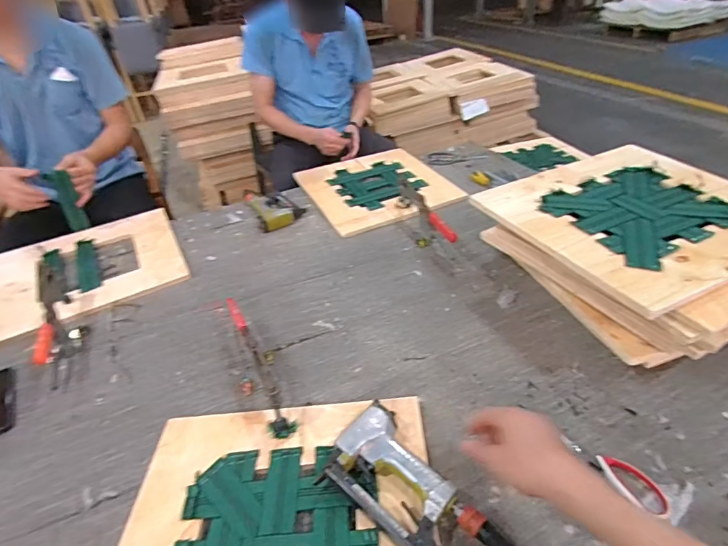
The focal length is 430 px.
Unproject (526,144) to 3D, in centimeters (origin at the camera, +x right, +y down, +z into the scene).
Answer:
(77.2, -60.8, 203.8)

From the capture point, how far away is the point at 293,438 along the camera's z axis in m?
0.651

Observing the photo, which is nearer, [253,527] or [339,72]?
[253,527]

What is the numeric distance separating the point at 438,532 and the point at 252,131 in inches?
67.48

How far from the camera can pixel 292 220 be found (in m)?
1.201

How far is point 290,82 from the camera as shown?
1.561 meters

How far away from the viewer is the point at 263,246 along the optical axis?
3.690 ft

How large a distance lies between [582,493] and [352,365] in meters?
0.429

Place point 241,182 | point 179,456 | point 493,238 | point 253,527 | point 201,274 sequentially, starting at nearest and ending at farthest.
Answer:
point 253,527 < point 179,456 < point 493,238 < point 201,274 < point 241,182

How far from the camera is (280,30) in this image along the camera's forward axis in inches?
56.85

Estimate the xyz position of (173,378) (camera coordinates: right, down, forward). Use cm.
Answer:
(-34.8, 19.3, 78.7)

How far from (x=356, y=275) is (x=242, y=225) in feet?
1.397

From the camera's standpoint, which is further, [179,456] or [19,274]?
[19,274]

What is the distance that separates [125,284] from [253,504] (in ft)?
2.149

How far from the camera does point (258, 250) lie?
43.76 inches

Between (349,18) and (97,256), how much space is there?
1141 millimetres

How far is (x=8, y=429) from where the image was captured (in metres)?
0.721

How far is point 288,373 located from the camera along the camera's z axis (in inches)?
30.35

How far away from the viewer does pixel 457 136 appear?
2419mm

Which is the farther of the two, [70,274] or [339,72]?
[339,72]

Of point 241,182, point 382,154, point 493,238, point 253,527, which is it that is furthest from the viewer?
point 241,182

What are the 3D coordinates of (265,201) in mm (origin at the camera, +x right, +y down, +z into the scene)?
(-292, -213, 1282)

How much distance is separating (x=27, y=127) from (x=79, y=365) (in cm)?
88.2
